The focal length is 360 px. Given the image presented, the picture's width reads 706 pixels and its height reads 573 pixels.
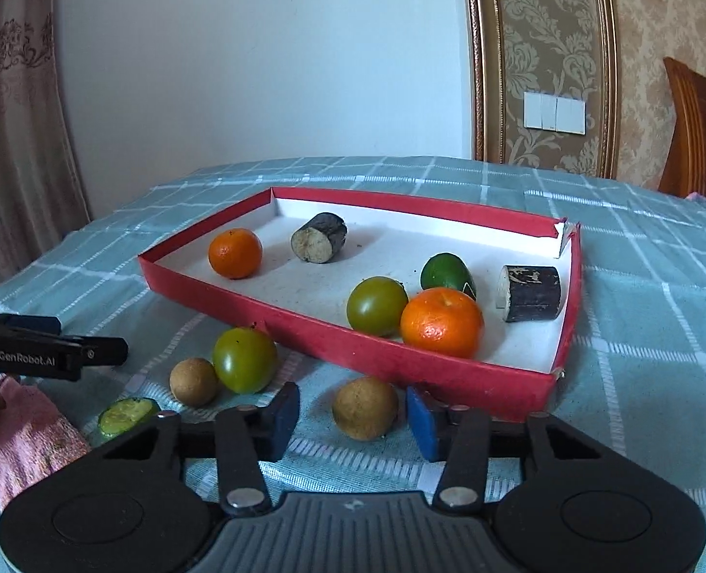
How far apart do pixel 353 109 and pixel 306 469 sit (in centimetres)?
88.1

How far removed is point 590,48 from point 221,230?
3.088 ft

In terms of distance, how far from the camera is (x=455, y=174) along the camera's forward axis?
0.520 m

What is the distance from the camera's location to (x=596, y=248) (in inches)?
11.67

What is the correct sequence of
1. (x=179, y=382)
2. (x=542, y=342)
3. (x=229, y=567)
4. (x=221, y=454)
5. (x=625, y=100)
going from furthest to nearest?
(x=625, y=100)
(x=542, y=342)
(x=179, y=382)
(x=221, y=454)
(x=229, y=567)

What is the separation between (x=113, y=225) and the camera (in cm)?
48.5

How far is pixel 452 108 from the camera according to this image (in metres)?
0.820

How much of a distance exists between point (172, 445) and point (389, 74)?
3.033 feet

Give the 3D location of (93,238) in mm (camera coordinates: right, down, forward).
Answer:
(-402, -80, 456)

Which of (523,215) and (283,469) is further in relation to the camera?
(523,215)

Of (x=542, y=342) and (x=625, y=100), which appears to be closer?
(x=542, y=342)

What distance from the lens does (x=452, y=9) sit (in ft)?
2.239

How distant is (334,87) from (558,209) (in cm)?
66.3

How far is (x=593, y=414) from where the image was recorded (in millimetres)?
145

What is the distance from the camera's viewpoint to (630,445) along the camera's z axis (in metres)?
0.124

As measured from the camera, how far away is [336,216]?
0.296 metres

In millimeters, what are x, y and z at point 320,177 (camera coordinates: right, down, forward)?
(-49, -169, 544)

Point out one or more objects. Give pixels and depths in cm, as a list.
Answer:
- round tan longan-like fruit (365, 408): 14.3 cm
- loose green tomato (243, 360): 17.1 cm
